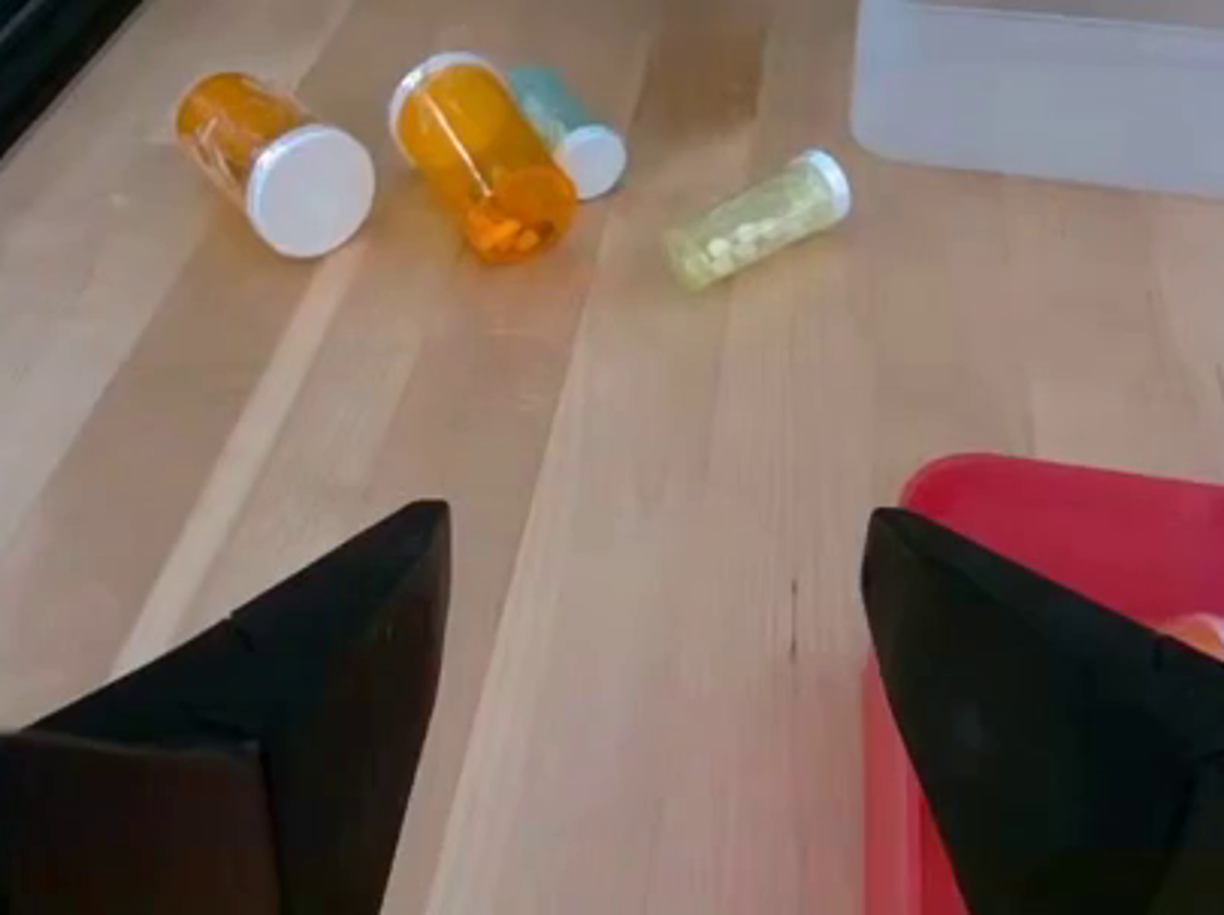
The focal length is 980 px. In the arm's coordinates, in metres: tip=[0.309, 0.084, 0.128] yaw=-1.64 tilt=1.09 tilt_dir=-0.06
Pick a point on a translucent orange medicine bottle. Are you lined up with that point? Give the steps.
Translucent orange medicine bottle: pixel (476, 149)
Going straight down, the gripper lands at: (633, 904)
Gap right in the image ≈ -0.045 m
Gap up in the image ≈ 0.221 m
Image right, in the arm's axes = (cos(yaw), sin(yaw)) = (cos(-1.64), sin(-1.64)) = (-0.069, -0.998)
Image up, in the arm's axes = (-sin(yaw), cos(yaw)) = (0.998, -0.069)
Move = gap right × image right + gap up × image up = -0.045 × (-0.069, -0.998) + 0.221 × (0.998, -0.069) = (0.224, 0.030) m
Target = tip + move = (0.309, 0.084) + (0.224, 0.030) = (0.533, 0.114) m
Distance to move = √(0.224² + 0.030²) = 0.226 m
Lined up (within 0.02 m)? 0.226 ≥ 0.02, so no
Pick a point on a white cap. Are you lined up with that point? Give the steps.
White cap: pixel (312, 176)
Going straight down, the gripper lands at: (633, 904)
Gap right in the image ≈ -0.099 m
Gap up in the image ≈ 0.211 m
Image right, in the arm's axes = (cos(yaw), sin(yaw)) = (cos(-1.64), sin(-1.64)) = (-0.069, -0.998)
Image up, in the arm's axes = (-sin(yaw), cos(yaw)) = (0.998, -0.069)
Move = gap right × image right + gap up × image up = -0.099 × (-0.069, -0.998) + 0.211 × (0.998, -0.069) = (0.217, 0.084) m
Target = tip + move = (0.309, 0.084) + (0.217, 0.084) = (0.526, 0.168) m
Distance to move = √(0.217² + 0.084²) = 0.233 m
Lined up (within 0.02 m)? 0.233 ≥ 0.02, so no
